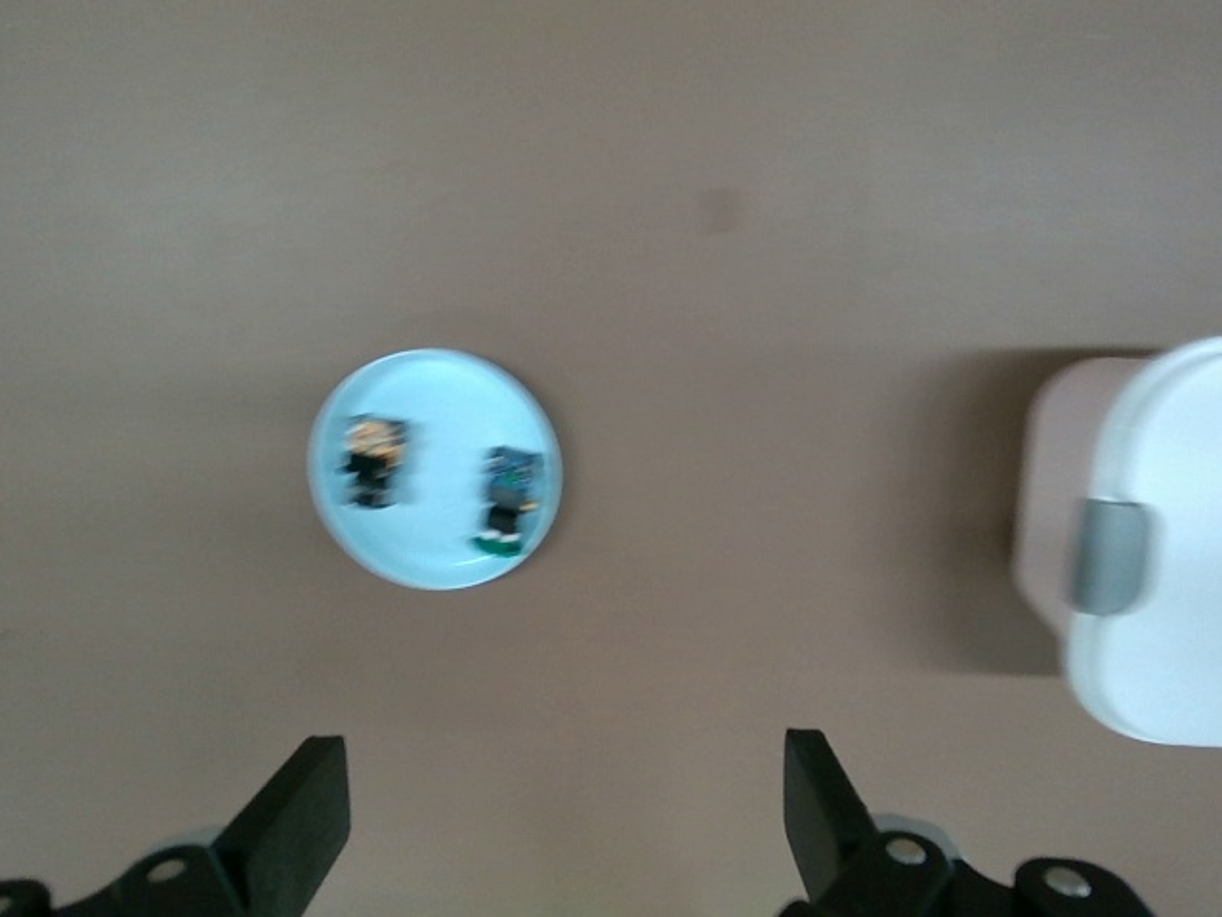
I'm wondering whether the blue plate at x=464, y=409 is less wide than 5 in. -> No
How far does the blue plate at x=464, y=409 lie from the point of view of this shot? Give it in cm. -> 55.6 cm
